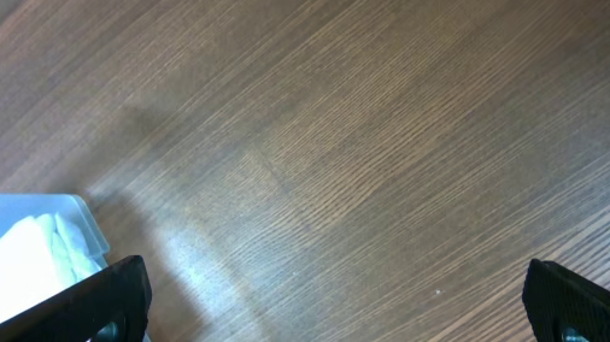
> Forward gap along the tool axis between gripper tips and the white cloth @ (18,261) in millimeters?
173 mm
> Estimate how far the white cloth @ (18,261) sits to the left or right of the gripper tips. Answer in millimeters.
left by 272 mm
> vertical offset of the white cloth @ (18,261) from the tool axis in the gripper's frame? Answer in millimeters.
down by 159 mm
